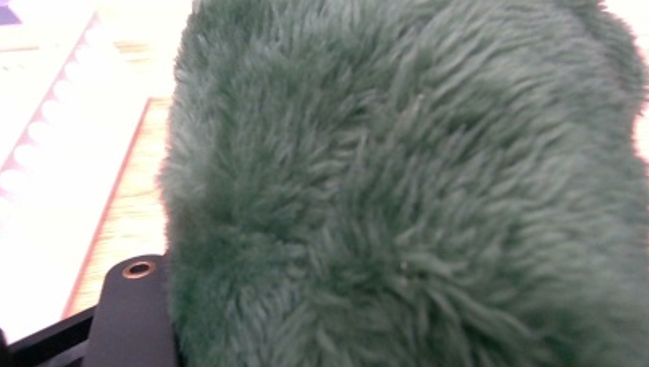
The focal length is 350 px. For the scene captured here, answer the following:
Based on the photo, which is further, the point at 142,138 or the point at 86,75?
the point at 142,138

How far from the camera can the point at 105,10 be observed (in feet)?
1.17

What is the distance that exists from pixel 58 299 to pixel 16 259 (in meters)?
0.04

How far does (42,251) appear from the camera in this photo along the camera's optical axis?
0.19 meters

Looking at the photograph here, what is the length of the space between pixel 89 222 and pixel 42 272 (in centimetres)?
4.0

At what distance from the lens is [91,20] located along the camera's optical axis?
21.3cm

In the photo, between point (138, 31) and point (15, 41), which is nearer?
point (15, 41)

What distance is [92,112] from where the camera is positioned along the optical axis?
0.725ft

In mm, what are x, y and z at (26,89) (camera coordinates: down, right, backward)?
(-77, -245, -286)

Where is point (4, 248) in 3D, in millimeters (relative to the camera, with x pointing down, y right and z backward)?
(31, -153, -166)

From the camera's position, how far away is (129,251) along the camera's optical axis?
0.22 m

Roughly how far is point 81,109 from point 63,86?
1.7cm

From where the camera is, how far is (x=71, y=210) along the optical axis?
20.7cm

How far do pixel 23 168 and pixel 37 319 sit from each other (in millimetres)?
81

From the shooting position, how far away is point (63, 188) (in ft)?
0.66

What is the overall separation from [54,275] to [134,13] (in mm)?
271

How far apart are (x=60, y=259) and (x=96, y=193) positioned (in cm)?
4.6

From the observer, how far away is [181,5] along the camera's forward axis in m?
0.34

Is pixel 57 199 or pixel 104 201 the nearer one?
pixel 57 199

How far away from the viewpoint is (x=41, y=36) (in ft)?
0.80

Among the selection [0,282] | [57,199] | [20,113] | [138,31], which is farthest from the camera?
[138,31]

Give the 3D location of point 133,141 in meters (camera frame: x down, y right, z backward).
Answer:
(-0.032, -0.144, -0.263)

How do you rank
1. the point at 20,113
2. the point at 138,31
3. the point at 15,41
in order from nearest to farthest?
the point at 15,41 < the point at 20,113 < the point at 138,31
